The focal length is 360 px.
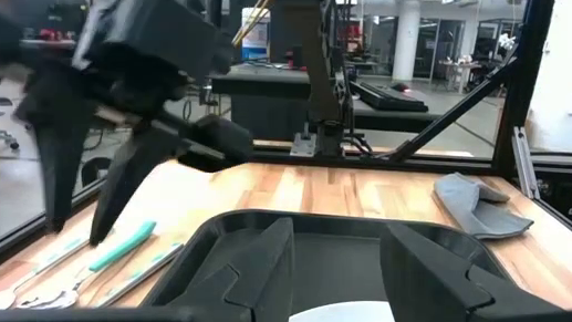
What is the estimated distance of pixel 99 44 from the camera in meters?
0.20

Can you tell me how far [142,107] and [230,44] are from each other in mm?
68

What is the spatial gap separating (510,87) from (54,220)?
0.78m

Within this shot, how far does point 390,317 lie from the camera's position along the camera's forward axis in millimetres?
319

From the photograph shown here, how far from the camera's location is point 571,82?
3.35 meters

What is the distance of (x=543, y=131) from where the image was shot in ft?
11.59

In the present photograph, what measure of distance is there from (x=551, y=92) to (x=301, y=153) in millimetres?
3791

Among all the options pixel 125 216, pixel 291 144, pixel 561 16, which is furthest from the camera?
pixel 561 16

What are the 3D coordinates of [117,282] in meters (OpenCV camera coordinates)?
(-0.181, 0.131, 0.390)

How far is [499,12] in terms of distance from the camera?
4033 millimetres

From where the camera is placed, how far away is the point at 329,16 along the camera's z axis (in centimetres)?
59.4

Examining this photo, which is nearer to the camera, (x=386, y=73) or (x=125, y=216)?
(x=125, y=216)

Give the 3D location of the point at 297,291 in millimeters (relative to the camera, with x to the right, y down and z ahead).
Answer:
(12, 140, 381)

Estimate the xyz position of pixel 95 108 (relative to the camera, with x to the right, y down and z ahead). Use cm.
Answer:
(-10.7, -2.9, 20.9)

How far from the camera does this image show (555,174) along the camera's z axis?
69.9cm

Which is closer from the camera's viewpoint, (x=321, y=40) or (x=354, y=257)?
(x=354, y=257)

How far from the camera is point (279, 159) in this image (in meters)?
0.78

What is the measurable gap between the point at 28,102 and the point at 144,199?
42.1 centimetres

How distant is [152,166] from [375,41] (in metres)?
4.25

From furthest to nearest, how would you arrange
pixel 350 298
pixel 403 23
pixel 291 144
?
pixel 403 23
pixel 291 144
pixel 350 298

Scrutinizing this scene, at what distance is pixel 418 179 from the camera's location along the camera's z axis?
0.71 metres

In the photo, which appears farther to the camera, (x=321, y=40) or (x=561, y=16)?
(x=561, y=16)

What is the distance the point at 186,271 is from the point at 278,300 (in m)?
0.34
